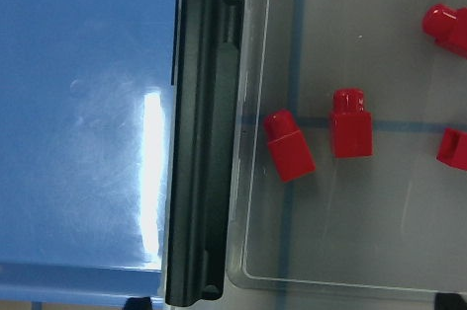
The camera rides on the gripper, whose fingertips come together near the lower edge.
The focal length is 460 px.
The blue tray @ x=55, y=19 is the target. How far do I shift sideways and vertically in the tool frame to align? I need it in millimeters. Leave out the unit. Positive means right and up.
[-190, 136]
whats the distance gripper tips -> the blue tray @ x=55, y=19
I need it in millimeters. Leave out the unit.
350
